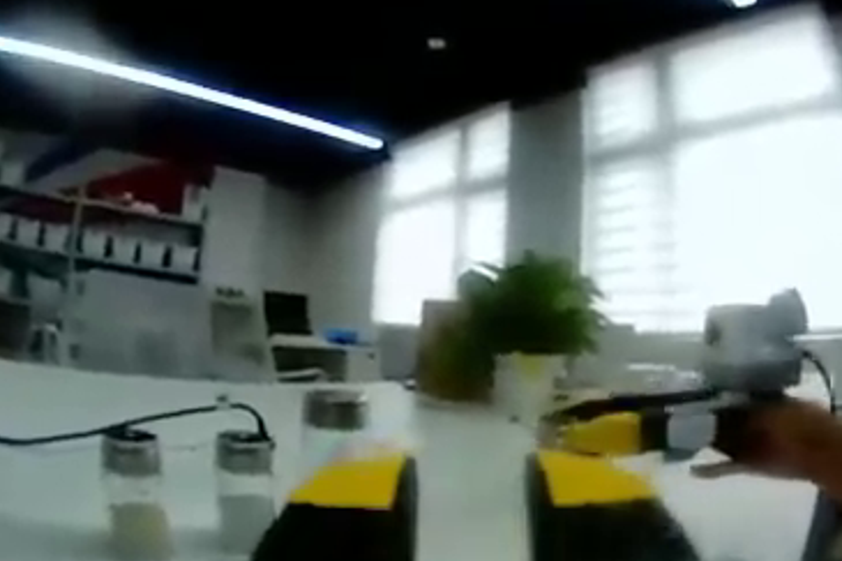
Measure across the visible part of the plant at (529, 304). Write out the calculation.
Actual size ≈ 32.4 cm
Opposite edges: (462, 304), (596, 304)
Apparent size = 596 - 462 = 134 px
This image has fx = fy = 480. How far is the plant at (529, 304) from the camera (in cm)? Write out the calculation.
Distance from the camera = focal length · actual size / apparent size = 480 · 32.4 / 134 = 116.1 cm
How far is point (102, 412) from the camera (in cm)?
55.4
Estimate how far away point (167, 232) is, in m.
4.34
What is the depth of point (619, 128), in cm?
290.5
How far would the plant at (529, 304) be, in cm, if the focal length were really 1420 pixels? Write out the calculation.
Distance from the camera = focal length · actual size / apparent size = 1420 · 32.4 / 134 = 343.3 cm
